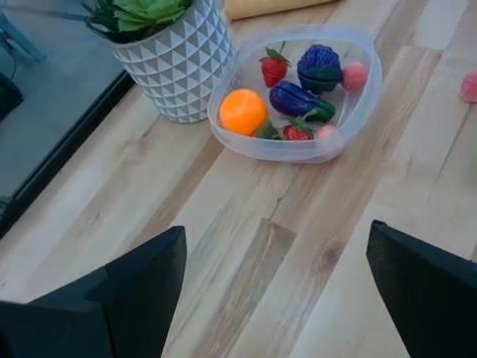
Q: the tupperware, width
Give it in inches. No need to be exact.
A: 7
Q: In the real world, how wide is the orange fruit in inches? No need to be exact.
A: 2
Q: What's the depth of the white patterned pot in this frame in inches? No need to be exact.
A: 14
